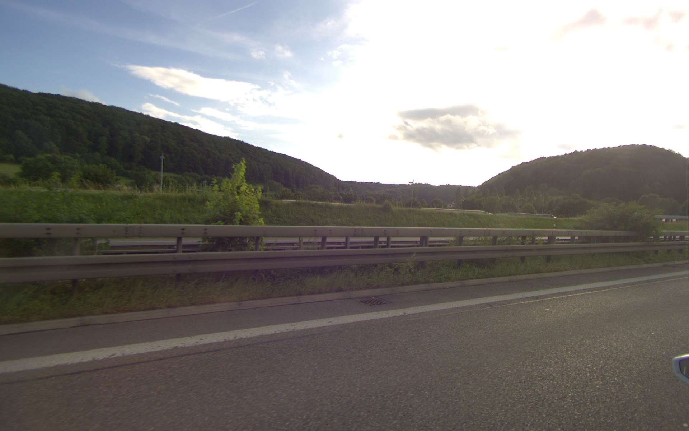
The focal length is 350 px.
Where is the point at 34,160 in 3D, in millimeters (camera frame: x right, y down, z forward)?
(-63849, -11285, 72290)

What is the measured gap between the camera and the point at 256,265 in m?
6.07

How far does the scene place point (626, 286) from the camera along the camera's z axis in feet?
27.5

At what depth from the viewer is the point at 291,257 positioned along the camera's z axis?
6.48 metres

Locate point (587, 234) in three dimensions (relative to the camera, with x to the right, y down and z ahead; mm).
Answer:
(8531, 548, 12516)

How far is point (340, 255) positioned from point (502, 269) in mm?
4837

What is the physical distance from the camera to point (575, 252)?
11.6 meters

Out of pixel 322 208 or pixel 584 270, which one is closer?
pixel 584 270

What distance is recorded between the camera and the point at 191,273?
589cm

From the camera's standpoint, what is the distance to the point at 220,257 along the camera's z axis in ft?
18.9

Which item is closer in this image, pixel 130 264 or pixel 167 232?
pixel 130 264

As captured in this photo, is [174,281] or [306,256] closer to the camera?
[174,281]

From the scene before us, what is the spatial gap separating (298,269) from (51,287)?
3.82 meters

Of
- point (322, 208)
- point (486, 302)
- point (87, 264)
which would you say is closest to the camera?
point (87, 264)

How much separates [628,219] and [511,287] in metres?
9.45

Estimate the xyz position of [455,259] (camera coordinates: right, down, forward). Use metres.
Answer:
(2.81, 1.03, 9.11)

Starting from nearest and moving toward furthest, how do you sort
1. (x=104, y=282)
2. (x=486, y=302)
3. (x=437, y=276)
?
(x=104, y=282), (x=486, y=302), (x=437, y=276)

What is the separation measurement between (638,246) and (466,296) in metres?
11.2

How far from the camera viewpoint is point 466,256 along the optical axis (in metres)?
8.66

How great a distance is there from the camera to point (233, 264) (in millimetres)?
5860

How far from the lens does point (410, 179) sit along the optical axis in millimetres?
47712

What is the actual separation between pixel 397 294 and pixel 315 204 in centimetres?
2536

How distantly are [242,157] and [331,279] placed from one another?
3025 millimetres
